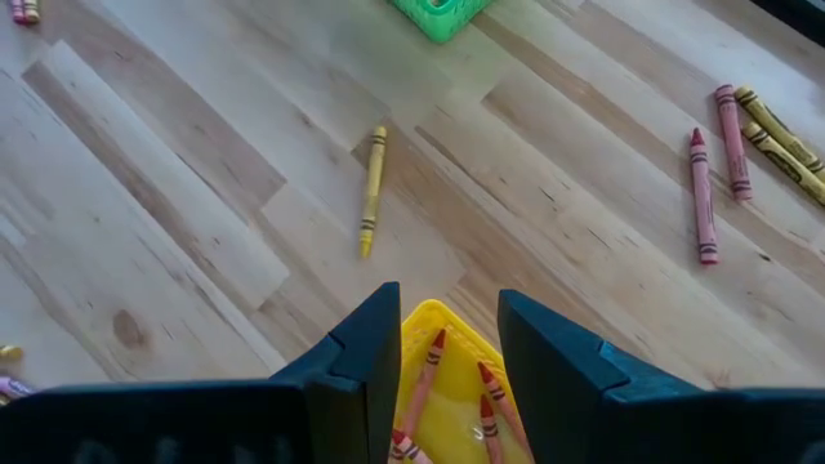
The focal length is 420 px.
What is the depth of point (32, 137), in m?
0.324
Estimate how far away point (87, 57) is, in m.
0.333
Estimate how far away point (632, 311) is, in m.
0.268
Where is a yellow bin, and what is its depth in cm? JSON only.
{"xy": [447, 436], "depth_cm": 26.1}
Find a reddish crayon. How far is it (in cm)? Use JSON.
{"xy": [726, 101], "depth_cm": 27.9}
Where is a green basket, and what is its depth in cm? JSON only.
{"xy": [440, 19], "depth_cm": 26.4}
